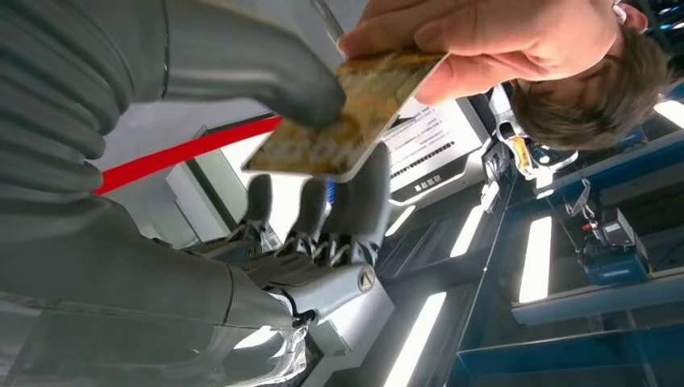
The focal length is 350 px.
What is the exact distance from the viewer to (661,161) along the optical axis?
114.35 inches

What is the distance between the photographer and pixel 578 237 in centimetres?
194.8

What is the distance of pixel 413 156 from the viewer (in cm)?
549.1

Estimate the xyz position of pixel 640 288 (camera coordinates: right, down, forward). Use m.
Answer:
(1.449, 0.435, 1.659)

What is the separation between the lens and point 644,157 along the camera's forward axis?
2.92m

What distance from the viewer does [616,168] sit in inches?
119.71

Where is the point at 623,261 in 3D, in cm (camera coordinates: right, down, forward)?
(137.5, 30.9, 167.2)

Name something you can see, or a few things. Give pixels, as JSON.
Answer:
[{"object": "ID card", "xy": [347, 121]}]

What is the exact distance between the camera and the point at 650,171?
297.0 centimetres

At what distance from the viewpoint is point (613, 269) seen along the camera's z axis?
5.498 ft

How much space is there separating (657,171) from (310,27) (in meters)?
3.27

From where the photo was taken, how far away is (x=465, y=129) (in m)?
5.14
